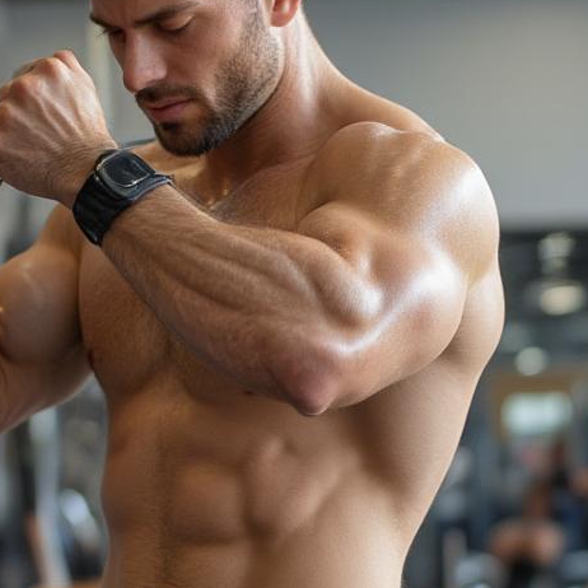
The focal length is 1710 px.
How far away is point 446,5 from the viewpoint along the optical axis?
1029 cm

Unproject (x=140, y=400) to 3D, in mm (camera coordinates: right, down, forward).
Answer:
(-142, 99, 1580)

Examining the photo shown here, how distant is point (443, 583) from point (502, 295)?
8831 millimetres

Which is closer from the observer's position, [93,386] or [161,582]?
[161,582]

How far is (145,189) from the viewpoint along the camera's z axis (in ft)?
4.40

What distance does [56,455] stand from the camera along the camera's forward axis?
6467mm

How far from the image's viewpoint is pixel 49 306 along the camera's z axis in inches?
66.6

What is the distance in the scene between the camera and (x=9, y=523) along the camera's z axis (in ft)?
24.7

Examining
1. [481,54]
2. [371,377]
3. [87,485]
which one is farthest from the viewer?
[481,54]

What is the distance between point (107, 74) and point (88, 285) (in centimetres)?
565

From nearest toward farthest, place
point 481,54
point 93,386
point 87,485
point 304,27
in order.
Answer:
point 304,27 → point 93,386 → point 87,485 → point 481,54

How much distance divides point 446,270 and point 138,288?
0.25m

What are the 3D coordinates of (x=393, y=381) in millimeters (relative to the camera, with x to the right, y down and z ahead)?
(80, 70, 1370)

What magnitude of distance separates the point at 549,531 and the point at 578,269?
125 inches

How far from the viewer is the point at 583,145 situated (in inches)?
399

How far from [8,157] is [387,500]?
45cm

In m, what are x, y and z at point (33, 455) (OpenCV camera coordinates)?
(-0.94, 0.58, 6.12)

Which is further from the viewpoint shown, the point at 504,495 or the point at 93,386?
the point at 504,495

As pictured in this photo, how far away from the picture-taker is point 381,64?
1019 centimetres

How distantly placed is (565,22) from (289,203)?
9.00 metres

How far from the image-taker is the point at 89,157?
137 centimetres

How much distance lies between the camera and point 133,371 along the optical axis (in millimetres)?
1596

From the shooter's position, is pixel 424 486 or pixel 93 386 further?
pixel 93 386
